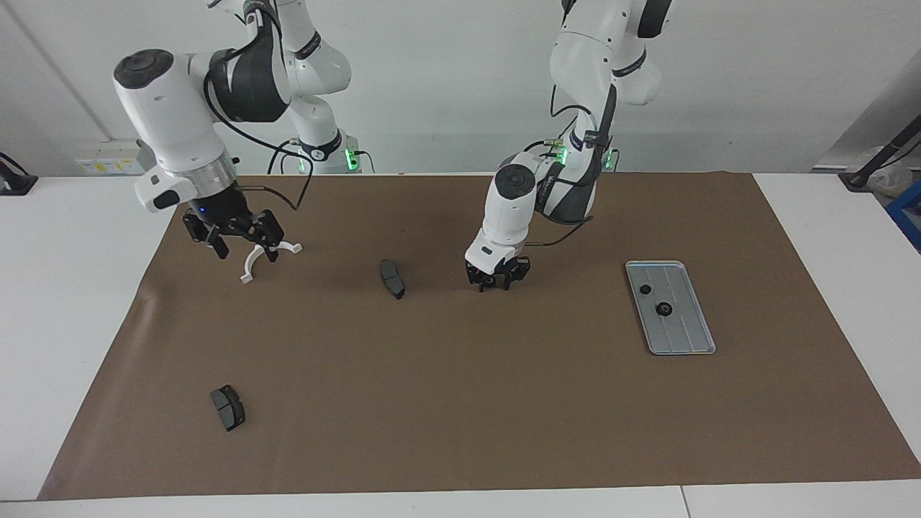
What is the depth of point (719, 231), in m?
1.140
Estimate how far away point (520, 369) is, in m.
0.913
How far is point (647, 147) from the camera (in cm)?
202.6
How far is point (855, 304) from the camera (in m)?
1.027
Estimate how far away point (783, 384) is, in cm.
90.8
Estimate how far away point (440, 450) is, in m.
0.816
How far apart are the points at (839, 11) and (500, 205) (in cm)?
167.6
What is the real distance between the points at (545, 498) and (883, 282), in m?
0.992
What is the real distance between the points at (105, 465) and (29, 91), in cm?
165.3
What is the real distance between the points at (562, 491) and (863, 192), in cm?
121.9
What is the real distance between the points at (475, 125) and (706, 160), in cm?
113.5
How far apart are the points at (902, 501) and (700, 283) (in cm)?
50.6
